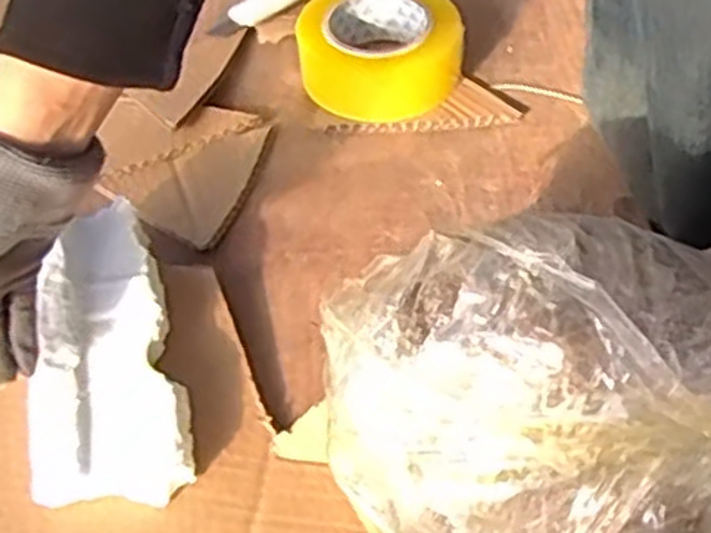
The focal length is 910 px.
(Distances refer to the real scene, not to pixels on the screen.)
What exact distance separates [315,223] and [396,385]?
0.29 metres

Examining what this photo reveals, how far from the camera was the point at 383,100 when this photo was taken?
2.210ft

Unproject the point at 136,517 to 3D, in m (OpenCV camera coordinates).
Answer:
(-0.117, 0.134, 0.492)

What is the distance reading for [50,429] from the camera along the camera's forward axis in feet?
1.62

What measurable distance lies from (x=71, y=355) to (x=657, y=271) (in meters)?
0.32

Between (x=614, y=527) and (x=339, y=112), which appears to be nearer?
(x=614, y=527)

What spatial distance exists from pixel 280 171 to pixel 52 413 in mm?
249

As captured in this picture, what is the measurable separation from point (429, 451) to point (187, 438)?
18.2cm

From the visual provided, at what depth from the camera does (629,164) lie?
1.981 ft

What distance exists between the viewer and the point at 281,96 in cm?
72.6

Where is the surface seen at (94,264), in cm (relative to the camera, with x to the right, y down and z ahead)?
(-15.4, -0.1, 55.2)

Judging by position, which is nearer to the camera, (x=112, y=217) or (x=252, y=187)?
(x=112, y=217)

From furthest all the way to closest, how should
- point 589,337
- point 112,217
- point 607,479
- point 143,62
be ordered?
1. point 112,217
2. point 143,62
3. point 607,479
4. point 589,337

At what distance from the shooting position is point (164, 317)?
0.54 m

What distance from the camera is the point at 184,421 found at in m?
0.51

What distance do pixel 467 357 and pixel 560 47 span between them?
0.48m

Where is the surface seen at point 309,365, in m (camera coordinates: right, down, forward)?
(-0.027, 0.060, 0.554)

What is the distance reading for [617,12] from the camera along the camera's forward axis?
52.4 centimetres

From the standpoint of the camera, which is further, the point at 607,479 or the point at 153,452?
the point at 153,452

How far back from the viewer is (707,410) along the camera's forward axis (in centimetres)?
33.7

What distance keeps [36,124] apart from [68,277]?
0.15 meters

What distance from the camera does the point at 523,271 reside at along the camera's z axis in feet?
1.13

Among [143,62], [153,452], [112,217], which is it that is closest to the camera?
[143,62]
